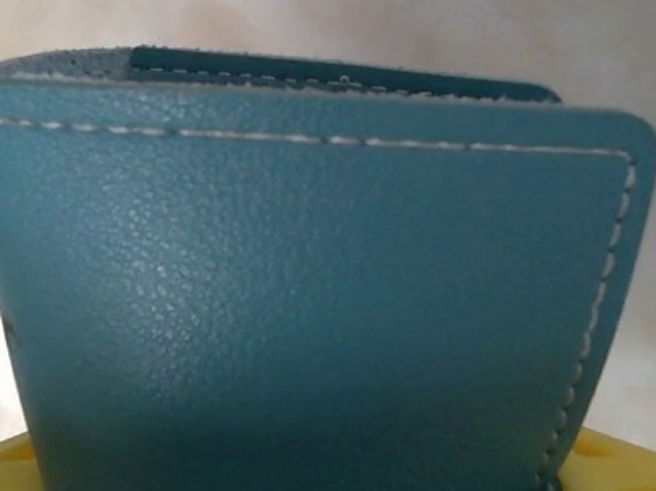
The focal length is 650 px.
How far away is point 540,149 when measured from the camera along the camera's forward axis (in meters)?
0.053

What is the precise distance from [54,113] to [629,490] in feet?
0.228

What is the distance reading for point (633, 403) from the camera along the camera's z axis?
16.0 cm

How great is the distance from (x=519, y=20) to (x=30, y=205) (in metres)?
0.127

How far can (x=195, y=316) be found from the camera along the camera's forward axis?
5.4cm

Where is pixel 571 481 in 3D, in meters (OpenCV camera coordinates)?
(0.027, 0.026, 0.074)

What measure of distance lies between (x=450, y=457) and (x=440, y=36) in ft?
0.358

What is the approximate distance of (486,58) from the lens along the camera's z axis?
0.148m

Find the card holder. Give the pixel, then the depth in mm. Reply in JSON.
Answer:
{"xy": [318, 318], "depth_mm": 55}

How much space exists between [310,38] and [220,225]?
0.106 metres

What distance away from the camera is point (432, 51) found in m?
0.147

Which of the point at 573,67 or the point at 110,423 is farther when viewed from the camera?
the point at 573,67

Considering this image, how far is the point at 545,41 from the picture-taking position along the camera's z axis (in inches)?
5.79

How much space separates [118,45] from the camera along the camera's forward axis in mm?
146

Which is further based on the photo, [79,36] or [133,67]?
[79,36]

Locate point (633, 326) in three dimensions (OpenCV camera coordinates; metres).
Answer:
(0.073, 0.019, 0.157)

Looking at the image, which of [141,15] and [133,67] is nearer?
[133,67]

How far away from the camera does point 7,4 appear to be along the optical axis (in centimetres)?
14.5
